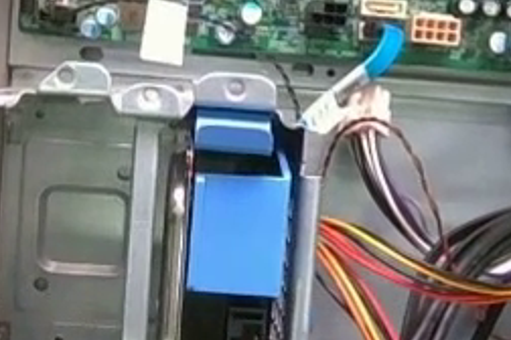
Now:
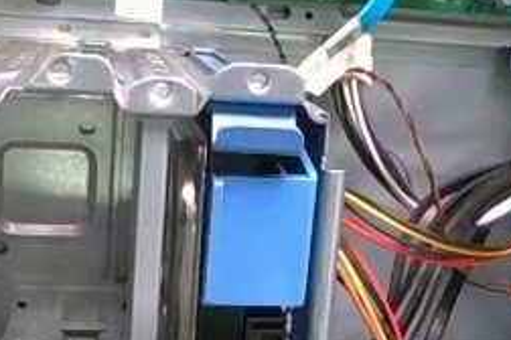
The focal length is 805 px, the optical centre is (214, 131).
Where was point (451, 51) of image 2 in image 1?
[469, 109]
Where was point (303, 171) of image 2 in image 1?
[278, 172]
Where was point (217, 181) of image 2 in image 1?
[200, 177]
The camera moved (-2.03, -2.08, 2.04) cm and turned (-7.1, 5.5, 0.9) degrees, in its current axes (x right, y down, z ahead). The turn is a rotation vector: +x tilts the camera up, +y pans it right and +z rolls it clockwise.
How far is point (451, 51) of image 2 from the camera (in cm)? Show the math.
In image 1: (469, 109)
Lens distortion: small
Corrected for the turn = (469, 109) rotated by (7.1, -5.5, -0.9) degrees = (387, 7)
Shift in x = 387 - 451 = -64 px
Pixels from centre = 387 - 214 = 173 px
Depth = (focal length * move right - pixels from centre * move ahead) / shift = (805 * (-2.03) - 173 * 2.04) / (-64) = (-1634.15 - 352.92) / (-64) = -1987.07 / (-64) = 31.0 cm
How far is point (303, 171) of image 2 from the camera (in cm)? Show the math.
In image 1: (278, 172)
Lens distortion: small
Corrected for the turn = (278, 172) rotated by (7.1, -5.5, -0.9) degrees = (200, 72)
Shift in x = 200 - 303 = -103 px
Pixels from centre = 200 - 214 = -14 px
Depth = (focal length * move right - pixels from centre * move ahead) / shift = (805 * (-2.03) - (-14) * 2.04) / (-103) = (-1634.15 - (-28.56)) / (-103) = -1605.59 / (-103) = 15.6 cm
